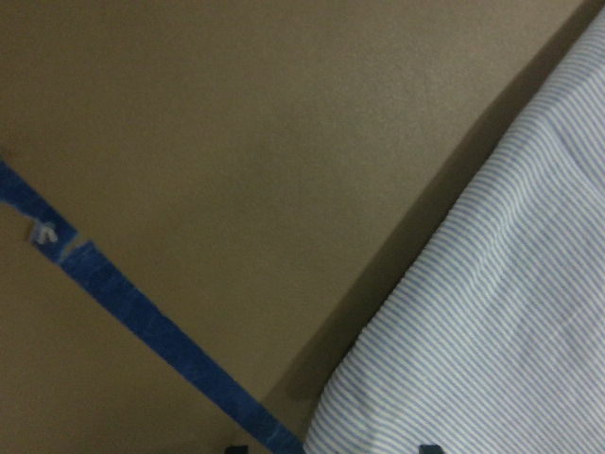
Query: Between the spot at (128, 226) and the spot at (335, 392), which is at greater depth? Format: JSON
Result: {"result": "spot at (335, 392)"}
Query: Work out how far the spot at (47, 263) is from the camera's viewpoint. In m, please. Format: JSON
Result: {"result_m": 0.116}
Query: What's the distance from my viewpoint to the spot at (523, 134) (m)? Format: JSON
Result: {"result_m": 0.168}
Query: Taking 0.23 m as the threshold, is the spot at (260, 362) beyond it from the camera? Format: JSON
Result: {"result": false}
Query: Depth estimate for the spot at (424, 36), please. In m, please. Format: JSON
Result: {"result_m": 0.149}
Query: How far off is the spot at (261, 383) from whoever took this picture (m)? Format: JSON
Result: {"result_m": 0.156}
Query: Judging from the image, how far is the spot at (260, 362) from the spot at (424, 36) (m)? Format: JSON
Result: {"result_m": 0.125}
